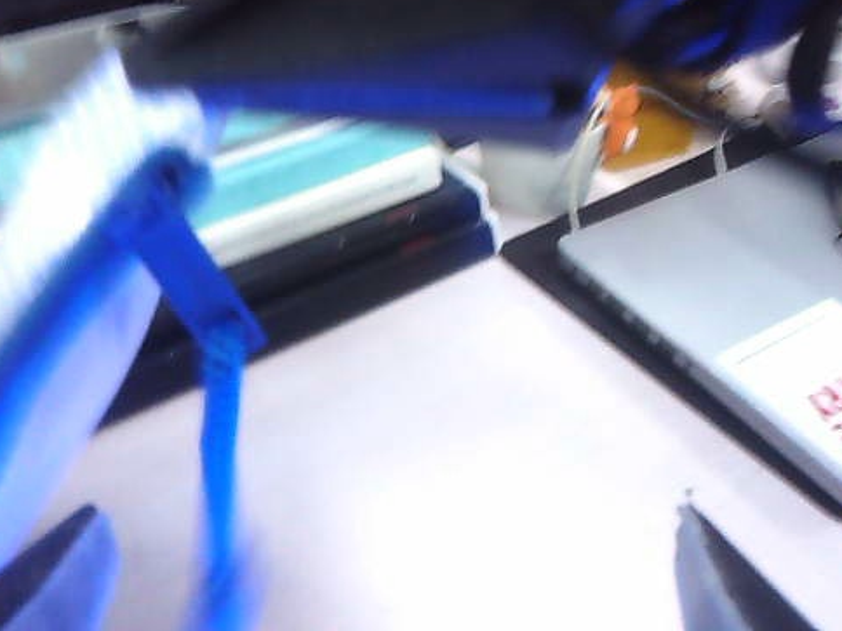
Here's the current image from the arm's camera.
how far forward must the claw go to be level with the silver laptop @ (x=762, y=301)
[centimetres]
31.0cm
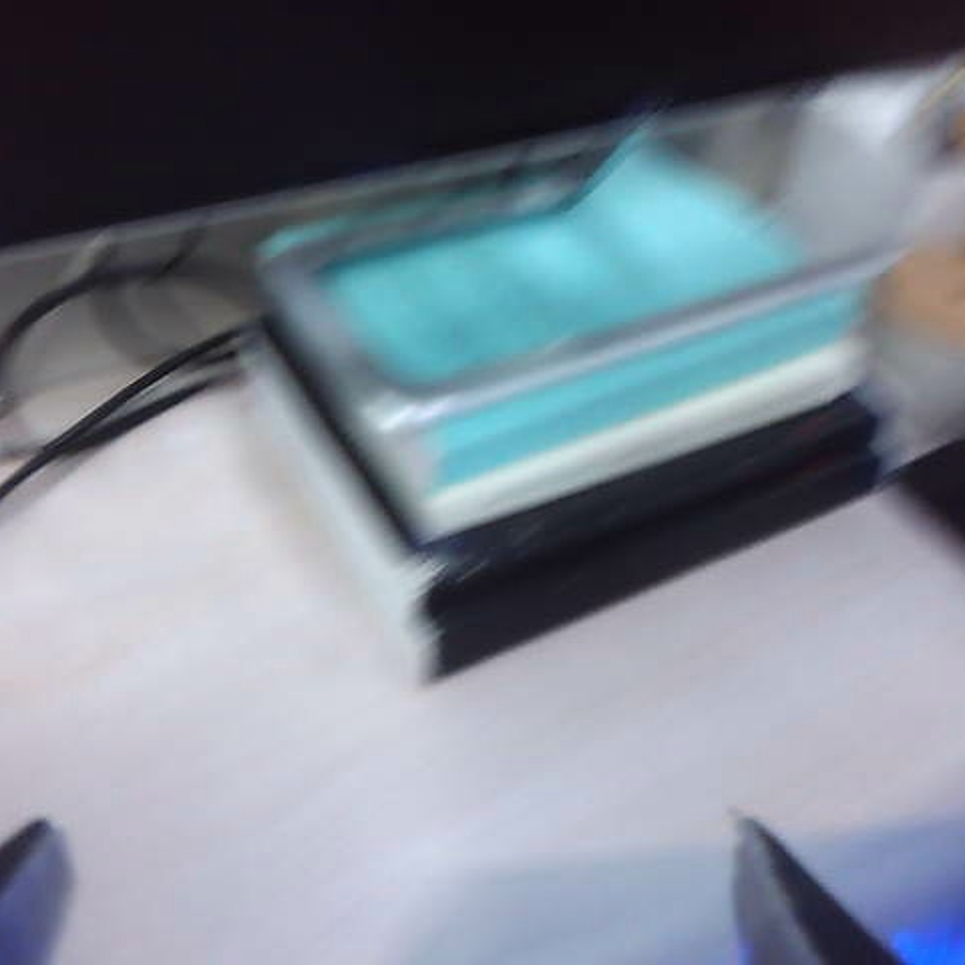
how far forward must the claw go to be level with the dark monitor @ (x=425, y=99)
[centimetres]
29.4cm
